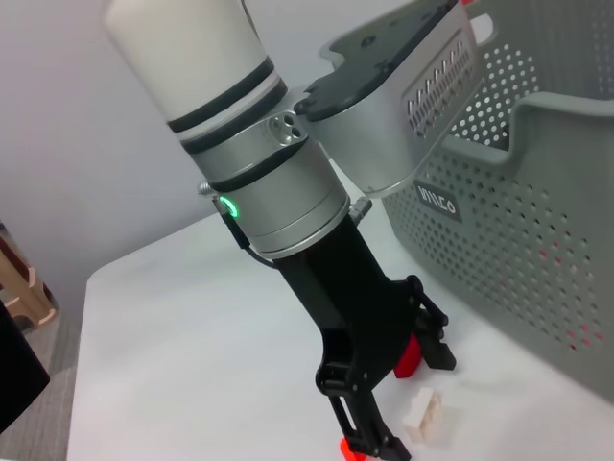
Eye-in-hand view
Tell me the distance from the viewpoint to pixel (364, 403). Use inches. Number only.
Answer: 12.1
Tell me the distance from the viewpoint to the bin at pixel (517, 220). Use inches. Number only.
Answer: 12.3
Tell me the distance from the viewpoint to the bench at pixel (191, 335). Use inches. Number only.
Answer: 22.1
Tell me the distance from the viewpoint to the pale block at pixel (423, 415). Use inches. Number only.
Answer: 14.3
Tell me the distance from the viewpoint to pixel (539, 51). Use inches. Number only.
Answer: 22.1
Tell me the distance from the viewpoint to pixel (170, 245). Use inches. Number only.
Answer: 29.9
